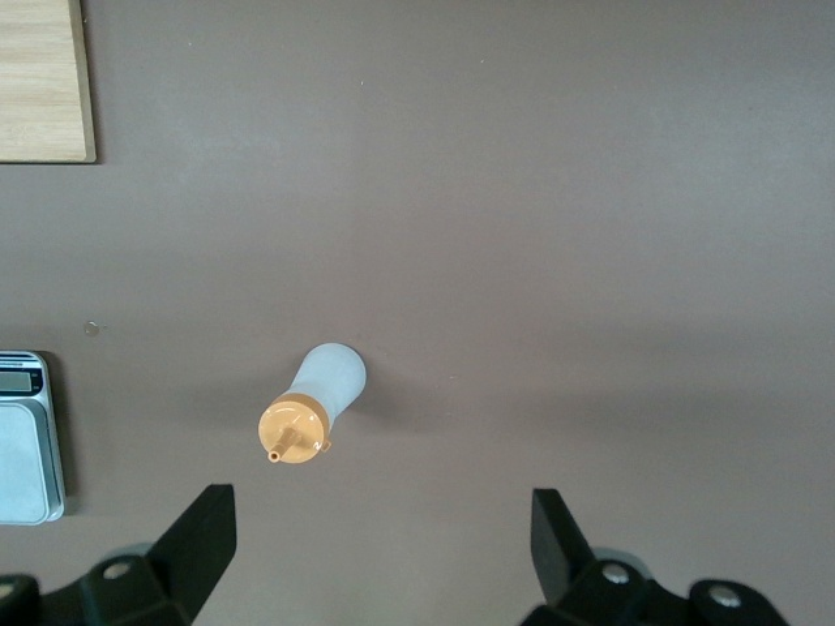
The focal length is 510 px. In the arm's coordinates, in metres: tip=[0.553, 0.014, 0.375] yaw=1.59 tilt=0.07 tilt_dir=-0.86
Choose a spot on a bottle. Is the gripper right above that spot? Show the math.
Bottle: at (296, 424)
Going straight down, the gripper lands at: (426, 313)
Gap right in the image ≈ -0.096 m
Gap up in the image ≈ -0.061 m
Image right, in the arm's axes = (cos(yaw), sin(yaw)) = (cos(1.59), sin(1.59)) = (-0.019, 1.000)
Image up, in the arm's axes = (-sin(yaw), cos(yaw)) = (-1.000, -0.019)
Move = gap right * image right + gap up * image up = -0.096 * (-0.019, 1.000) + (-0.061) * (-1.000, -0.019) = (0.063, -0.095) m
Goal = tip + move = (0.553, 0.014) + (0.063, -0.095) = (0.616, -0.081) m
Length of the move = sqrt(0.063^2 + (-0.095)^2) = 0.114 m
Lined up (within 0.02 m)? 0.114 >= 0.02, so no
